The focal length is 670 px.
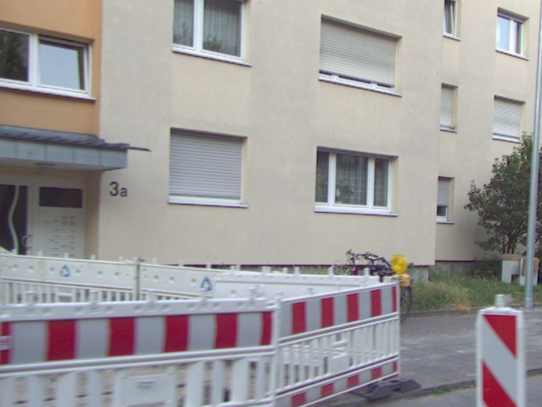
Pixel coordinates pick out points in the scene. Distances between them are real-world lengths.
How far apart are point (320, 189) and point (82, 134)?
554cm

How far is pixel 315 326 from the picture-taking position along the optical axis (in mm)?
5529

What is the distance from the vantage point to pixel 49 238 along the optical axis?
12.2 m

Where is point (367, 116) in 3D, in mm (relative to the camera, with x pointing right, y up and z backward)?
(2231, 1912, -15489)

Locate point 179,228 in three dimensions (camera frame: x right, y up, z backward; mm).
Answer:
(-1745, -470, -12810)

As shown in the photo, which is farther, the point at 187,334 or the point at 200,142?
the point at 200,142

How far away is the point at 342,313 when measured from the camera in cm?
590

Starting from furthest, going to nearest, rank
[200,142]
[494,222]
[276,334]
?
1. [494,222]
2. [200,142]
3. [276,334]

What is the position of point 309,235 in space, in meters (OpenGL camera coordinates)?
(0.84, -0.69, -14.51)

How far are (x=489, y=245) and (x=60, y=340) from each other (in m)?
18.1

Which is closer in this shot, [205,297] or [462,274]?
[205,297]

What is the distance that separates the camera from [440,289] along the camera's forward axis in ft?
47.0

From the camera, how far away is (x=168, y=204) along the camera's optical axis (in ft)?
41.6

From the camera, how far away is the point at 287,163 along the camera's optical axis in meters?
14.2

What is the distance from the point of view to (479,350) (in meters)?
8.96

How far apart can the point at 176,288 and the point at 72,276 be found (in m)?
1.56

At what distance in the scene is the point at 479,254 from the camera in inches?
845

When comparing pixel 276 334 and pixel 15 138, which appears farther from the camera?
pixel 15 138

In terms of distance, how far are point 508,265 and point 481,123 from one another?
4910 millimetres

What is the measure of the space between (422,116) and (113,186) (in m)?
8.09

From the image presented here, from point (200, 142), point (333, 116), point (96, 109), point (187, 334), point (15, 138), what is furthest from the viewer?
point (333, 116)

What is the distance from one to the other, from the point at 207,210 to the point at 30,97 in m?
3.75

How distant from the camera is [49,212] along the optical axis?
12.2 m
